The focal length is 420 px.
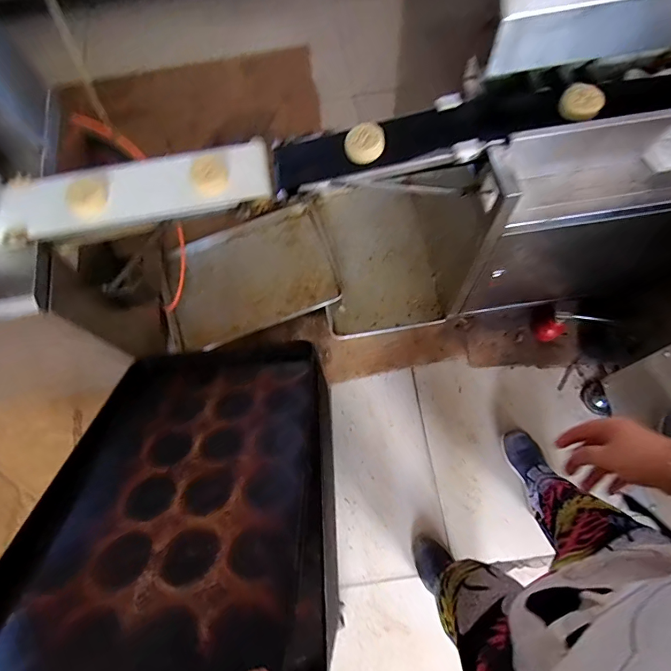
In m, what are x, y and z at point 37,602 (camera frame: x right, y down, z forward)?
(-0.366, 0.328, 0.512)

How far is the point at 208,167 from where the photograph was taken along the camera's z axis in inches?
32.59

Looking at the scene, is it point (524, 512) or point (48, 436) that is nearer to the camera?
point (524, 512)

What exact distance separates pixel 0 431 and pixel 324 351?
107.5cm

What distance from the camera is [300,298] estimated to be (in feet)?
4.710

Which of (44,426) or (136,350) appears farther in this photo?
(44,426)

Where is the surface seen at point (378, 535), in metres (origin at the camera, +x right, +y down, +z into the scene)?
(0.123, 0.577, 1.205)

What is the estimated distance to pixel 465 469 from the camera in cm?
125.3

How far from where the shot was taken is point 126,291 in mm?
1029

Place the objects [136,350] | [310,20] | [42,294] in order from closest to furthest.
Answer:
[42,294], [136,350], [310,20]

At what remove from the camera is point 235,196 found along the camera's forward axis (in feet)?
2.783

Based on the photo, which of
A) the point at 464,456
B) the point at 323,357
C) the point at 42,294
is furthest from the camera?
the point at 323,357

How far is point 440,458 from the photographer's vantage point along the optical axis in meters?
1.274

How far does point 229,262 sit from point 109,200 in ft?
2.376

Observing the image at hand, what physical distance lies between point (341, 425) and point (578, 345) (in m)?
0.814

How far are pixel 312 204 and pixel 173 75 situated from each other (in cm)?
85.5

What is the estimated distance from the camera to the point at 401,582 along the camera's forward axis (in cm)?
115.6

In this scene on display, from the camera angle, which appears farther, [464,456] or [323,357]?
[323,357]

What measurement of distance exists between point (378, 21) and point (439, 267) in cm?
150.9

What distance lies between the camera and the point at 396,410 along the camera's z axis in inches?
52.22

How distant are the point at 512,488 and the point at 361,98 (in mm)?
1531

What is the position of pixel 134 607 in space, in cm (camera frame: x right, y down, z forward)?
(-24.4, 33.0, 50.5)

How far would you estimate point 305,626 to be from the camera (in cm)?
73.4
